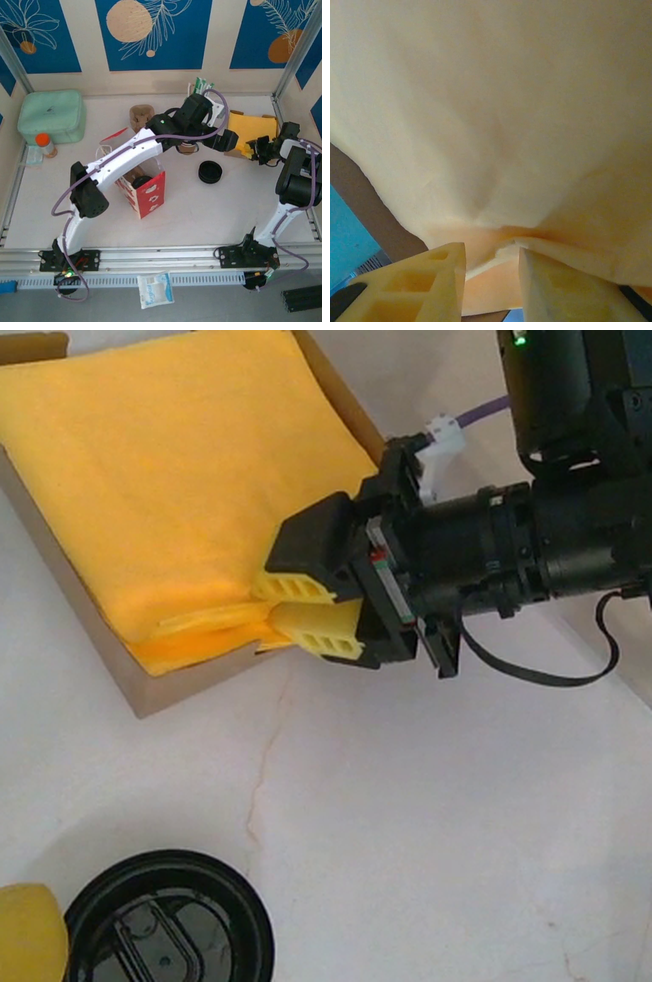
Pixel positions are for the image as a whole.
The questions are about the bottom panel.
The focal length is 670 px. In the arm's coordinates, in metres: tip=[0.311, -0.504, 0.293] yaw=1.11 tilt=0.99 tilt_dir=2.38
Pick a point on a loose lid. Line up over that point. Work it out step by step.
Loose lid: at (164, 959)
Going straight down, the gripper lands at: (167, 981)
Offset right in the image ≈ -0.003 m
Offset up in the image ≈ 0.009 m
Image right, in the arm's axes = (cos(yaw), sin(yaw)) = (cos(1.11), sin(1.11)) = (0.445, 0.896)
Image up, in the arm's axes = (-sin(yaw), cos(yaw)) = (-0.896, 0.445)
Move = offset right × image right + offset up × image up = -0.003 × (0.445, 0.896) + 0.009 × (-0.896, 0.445) = (-0.009, 0.001) m
New position = tip + move = (0.311, -0.504) + (-0.009, 0.001) = (0.302, -0.503) m
Distance to move = √((-0.009)² + 0.001²) = 0.009 m
Lined up before the move (within 0.02 m)? 0.009 < 0.02, so yes
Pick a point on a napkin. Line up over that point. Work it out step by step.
Napkin: at (147, 466)
Going straight down, the gripper lands at: (167, 981)
Offset right in the image ≈ -0.050 m
Offset up in the image ≈ 0.259 m
Image right, in the arm's axes = (cos(yaw), sin(yaw)) = (cos(1.11), sin(1.11)) = (0.445, 0.896)
Image up, in the arm's axes = (-sin(yaw), cos(yaw)) = (-0.896, 0.445)
Move = offset right × image right + offset up × image up = -0.050 × (0.445, 0.896) + 0.259 × (-0.896, 0.445) = (-0.254, 0.070) m
New position = tip + move = (0.311, -0.504) + (-0.254, 0.070) = (0.057, -0.434) m
Distance to move = √((-0.254)² + 0.070²) = 0.263 m
Lined up before the move (within 0.02 m)? 0.263 ≥ 0.02, so no
